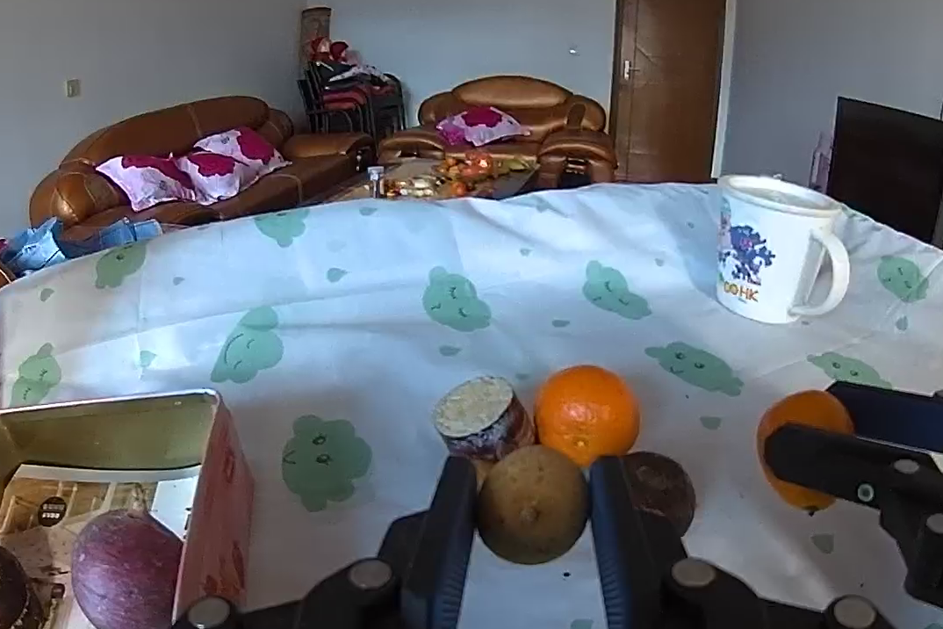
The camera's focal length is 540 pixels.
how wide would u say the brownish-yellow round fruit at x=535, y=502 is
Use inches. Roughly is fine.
About 1 in.
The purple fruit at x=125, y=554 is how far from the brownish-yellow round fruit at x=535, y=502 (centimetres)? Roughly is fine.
About 13 cm.
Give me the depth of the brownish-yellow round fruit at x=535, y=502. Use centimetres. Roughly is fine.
About 11 cm.
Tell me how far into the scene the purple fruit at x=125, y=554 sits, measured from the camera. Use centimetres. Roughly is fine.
About 12 cm.
